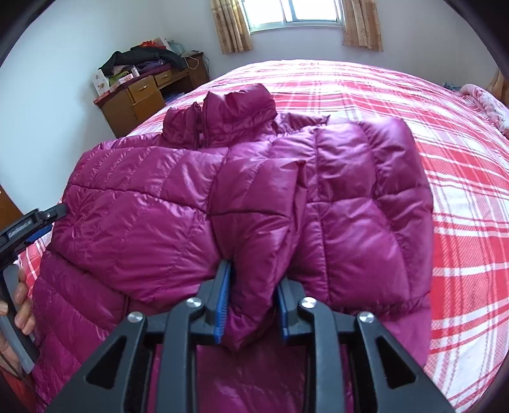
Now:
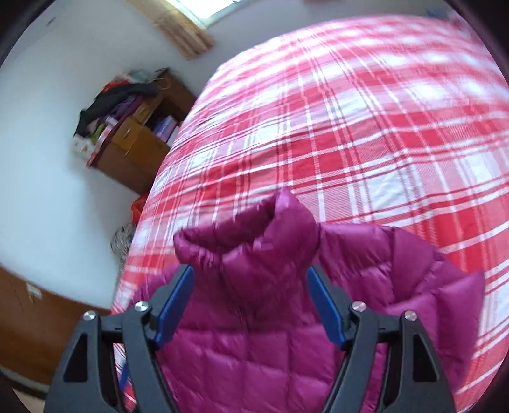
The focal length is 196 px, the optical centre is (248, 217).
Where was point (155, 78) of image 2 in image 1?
[188, 56]
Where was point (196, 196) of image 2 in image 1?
hidden
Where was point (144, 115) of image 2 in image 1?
[164, 81]
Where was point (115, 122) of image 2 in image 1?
[138, 75]
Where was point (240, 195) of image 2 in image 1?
hidden
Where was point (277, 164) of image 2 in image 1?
hidden
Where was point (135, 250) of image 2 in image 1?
hidden
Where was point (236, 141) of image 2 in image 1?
hidden
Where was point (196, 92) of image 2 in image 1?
hidden
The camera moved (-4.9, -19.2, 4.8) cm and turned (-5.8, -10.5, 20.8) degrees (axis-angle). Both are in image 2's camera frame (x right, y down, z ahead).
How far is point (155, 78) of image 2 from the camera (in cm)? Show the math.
In image 1: (188, 56)
Lens distortion: too large to triangulate
Estimated depth ~ 137.6 cm
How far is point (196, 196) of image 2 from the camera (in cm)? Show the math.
In image 1: hidden, so can't triangulate
Estimated depth ~ 33.4 cm
